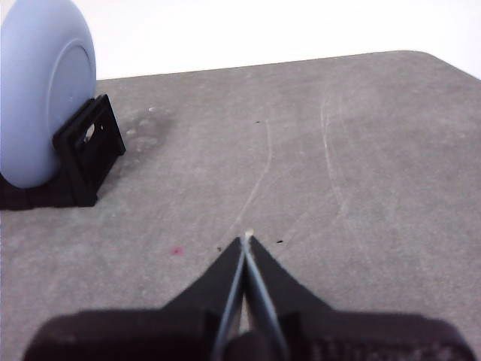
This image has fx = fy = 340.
how far is the plate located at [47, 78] off the gripper centerline, left or right?
1: 0.167 m to the right
2: 0.167 m to the left
Answer:
2
How far away does the plate sit from the point where this was shot?
1: 1.238 m
2: 0.468 m
3: 0.761 m
4: 0.287 m
Answer:
4
